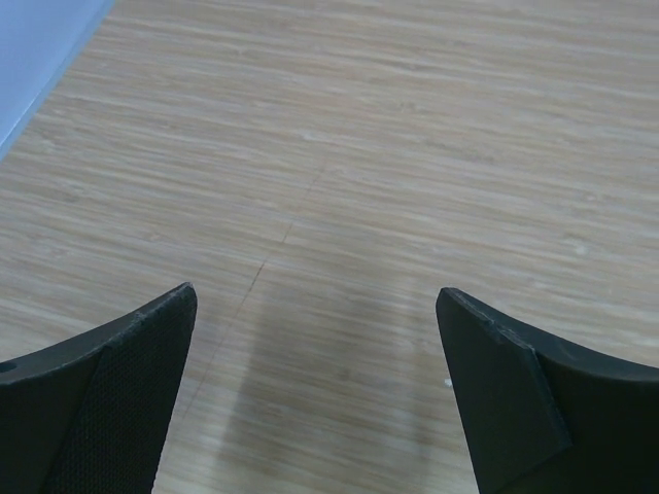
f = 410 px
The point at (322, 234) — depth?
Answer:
21.3 cm.
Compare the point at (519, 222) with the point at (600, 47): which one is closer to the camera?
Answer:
The point at (519, 222).
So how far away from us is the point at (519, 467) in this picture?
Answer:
9.2 cm.
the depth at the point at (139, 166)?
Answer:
23.9 cm.
